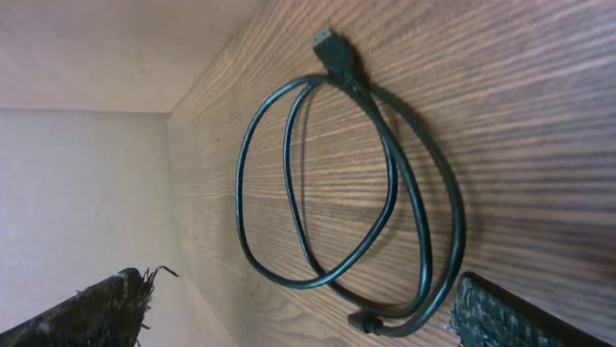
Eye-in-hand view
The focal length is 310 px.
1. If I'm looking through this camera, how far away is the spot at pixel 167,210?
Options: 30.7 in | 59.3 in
30.7 in
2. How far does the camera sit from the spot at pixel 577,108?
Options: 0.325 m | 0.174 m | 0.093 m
0.093 m
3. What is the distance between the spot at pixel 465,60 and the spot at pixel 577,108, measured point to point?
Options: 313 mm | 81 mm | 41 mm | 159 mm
41 mm
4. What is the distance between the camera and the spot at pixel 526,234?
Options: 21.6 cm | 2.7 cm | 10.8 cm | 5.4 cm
10.8 cm
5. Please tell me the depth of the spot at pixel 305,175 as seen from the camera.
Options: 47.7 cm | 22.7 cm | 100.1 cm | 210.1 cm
22.7 cm
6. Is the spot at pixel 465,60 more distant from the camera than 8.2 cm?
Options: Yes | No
Yes
